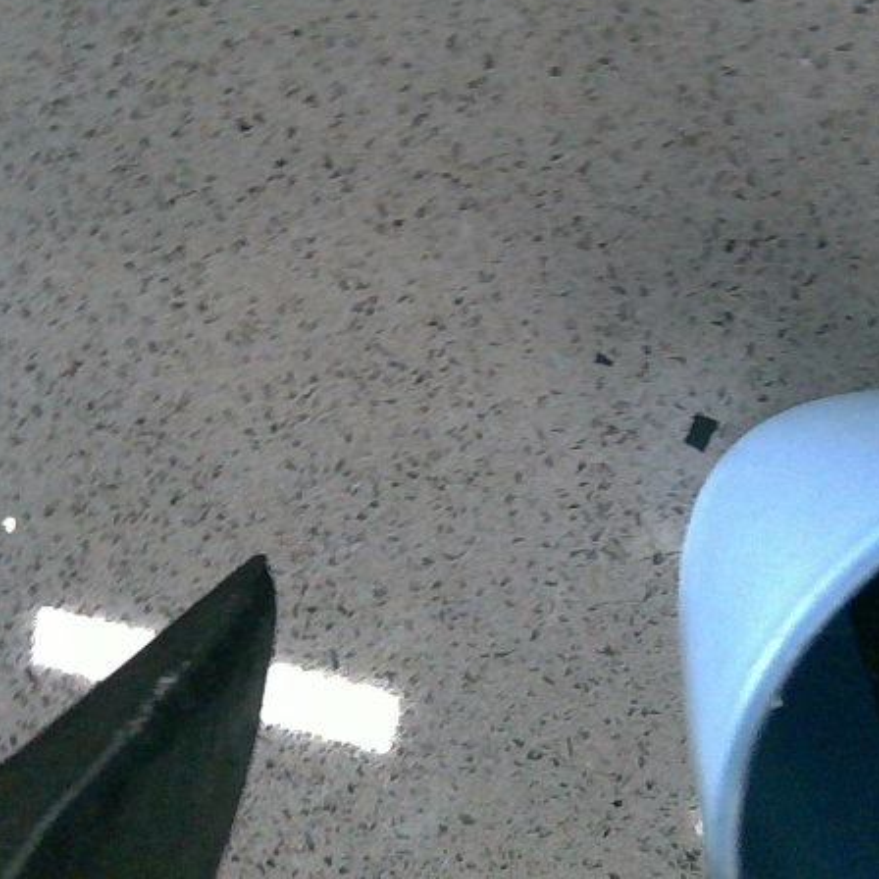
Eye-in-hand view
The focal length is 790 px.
1. Give me the range from the camera to the blue cup at (x=777, y=548). [meters] Number only.
0.082
2. Camera view: the blue cup at (x=777, y=548) left or right of the gripper?
right
3. Is it an upward or downward move in the gripper's image to point at the blue cup at (x=777, y=548)?
up
